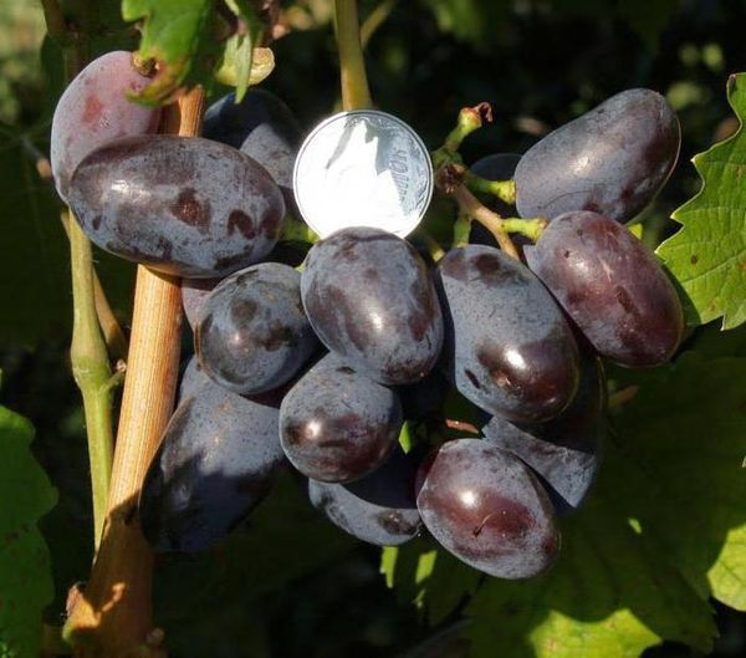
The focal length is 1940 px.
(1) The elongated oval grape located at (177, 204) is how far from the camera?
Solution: 12.7in
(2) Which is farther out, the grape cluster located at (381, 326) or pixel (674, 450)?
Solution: Pixel (674, 450)
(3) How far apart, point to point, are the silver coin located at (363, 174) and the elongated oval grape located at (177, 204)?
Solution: 1.4in
